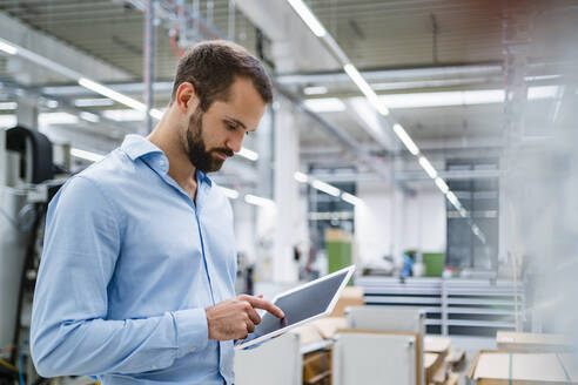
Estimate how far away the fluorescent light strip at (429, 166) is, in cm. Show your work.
Edge pixels: (419, 156), (436, 177)
Real size ≈ 39.9 cm
Size in pixels = sqrt((436 - 419)^2 + (177 - 156)^2) = 27 px
Focal length ≈ 580 px
Distance = focal length * real size / size in pixels = 580 * 39.9 / 27 = 857.1 cm
